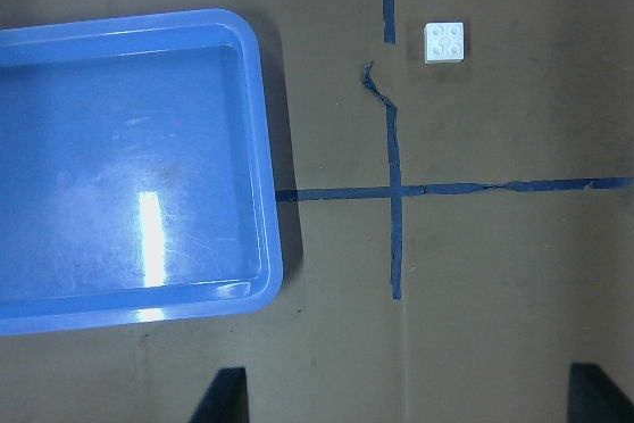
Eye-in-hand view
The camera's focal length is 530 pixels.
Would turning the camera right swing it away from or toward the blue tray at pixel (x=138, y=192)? away from
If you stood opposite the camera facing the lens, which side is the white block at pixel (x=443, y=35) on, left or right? left
